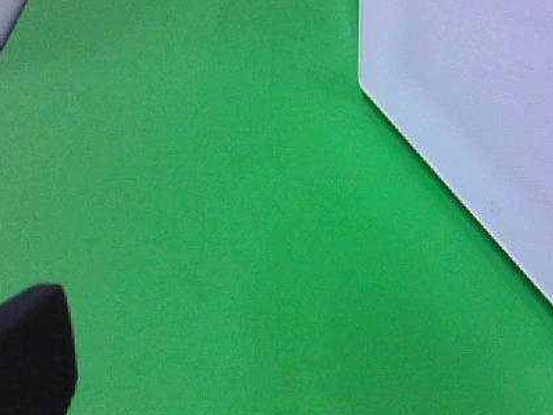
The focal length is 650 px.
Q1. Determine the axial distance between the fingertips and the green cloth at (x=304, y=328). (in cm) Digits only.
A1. 25.2

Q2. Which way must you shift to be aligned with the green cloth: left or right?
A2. left

